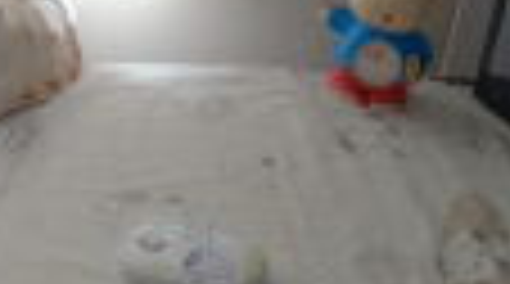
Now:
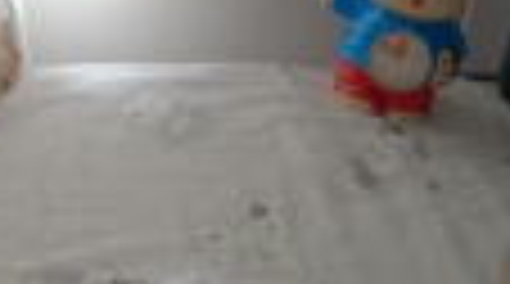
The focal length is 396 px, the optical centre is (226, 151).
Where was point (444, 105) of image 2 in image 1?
[417, 100]
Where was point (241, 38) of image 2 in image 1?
[258, 48]
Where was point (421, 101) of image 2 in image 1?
[396, 95]
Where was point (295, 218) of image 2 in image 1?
[294, 167]
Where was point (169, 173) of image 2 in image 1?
[206, 137]
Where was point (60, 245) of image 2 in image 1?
[132, 177]
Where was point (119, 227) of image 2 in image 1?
[173, 168]
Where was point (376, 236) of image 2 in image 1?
[351, 181]
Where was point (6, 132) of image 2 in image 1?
[81, 109]
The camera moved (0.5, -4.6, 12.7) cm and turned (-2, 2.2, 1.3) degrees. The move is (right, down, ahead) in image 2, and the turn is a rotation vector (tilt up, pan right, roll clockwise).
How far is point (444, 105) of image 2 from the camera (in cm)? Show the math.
In image 1: (417, 100)
Lens distortion: too large to triangulate
Depth by eye ≈ 42.7 cm
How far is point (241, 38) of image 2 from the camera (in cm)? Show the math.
In image 1: (258, 48)
Lens distortion: small
Without the rotation = (258, 48) rotated by (2, -2.2, -1.3) degrees = (240, 33)
Shift in y = 33 - 38 = -5 px, too small to triangulate
Depth by eye ≈ 68.3 cm
